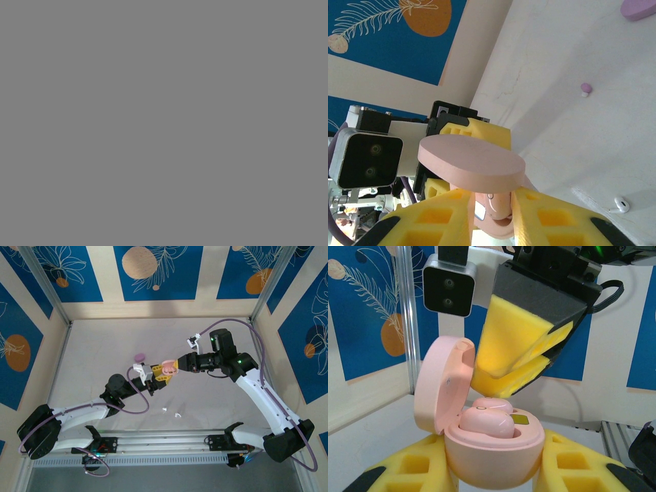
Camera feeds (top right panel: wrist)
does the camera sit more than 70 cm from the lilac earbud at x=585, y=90 No
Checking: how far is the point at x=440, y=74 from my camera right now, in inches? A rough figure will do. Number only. 29
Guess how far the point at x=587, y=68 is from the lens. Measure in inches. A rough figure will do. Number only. 16
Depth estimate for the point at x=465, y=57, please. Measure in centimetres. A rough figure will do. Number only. 74
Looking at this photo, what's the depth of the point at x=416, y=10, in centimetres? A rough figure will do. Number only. 61
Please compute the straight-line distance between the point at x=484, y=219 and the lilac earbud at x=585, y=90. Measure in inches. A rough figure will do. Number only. 14
